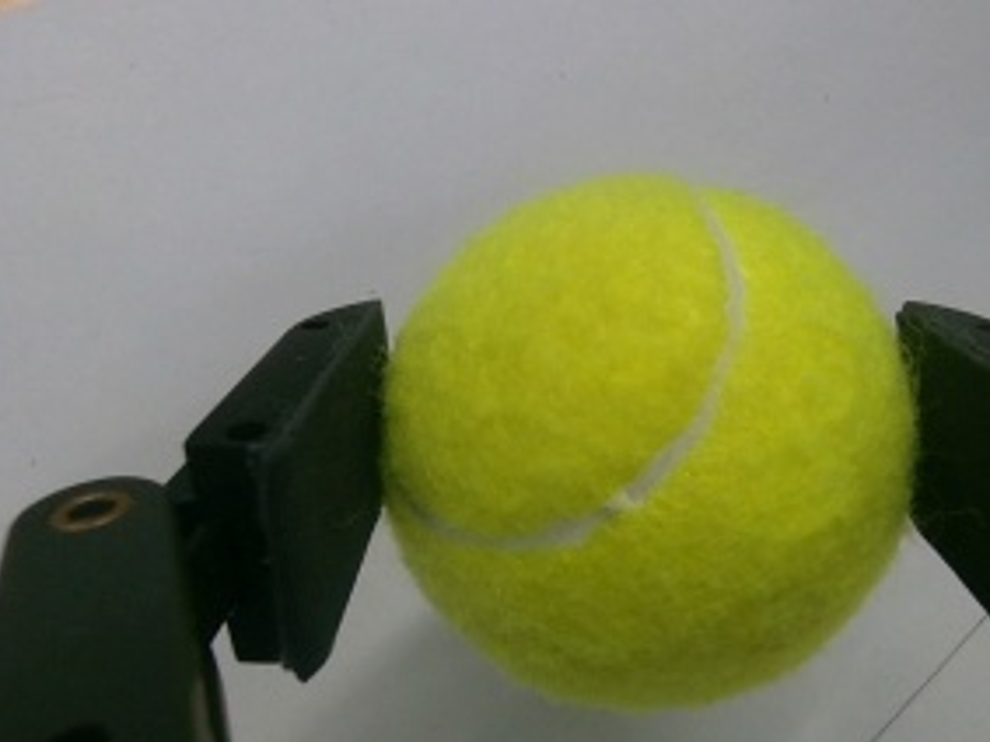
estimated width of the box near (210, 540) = can't see any box
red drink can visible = no
